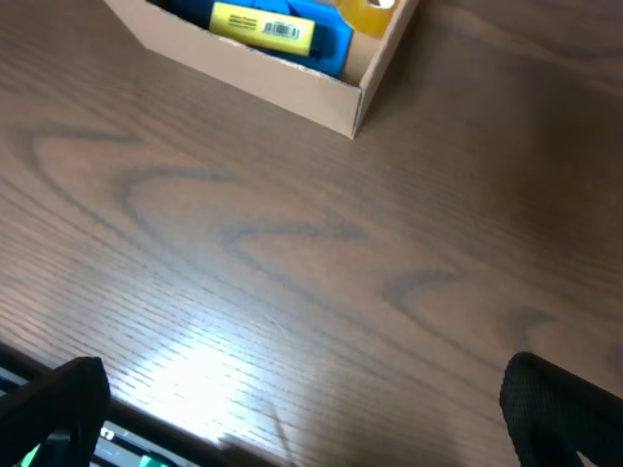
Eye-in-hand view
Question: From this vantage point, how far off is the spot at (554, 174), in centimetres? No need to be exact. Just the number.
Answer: 33

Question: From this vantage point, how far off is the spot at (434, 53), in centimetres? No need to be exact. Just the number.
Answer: 34

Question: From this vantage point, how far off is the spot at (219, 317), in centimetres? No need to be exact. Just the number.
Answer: 33

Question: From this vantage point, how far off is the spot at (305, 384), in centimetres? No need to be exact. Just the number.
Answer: 33

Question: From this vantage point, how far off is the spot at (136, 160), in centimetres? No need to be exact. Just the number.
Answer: 34

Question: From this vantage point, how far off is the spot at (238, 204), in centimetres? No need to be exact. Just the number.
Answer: 34

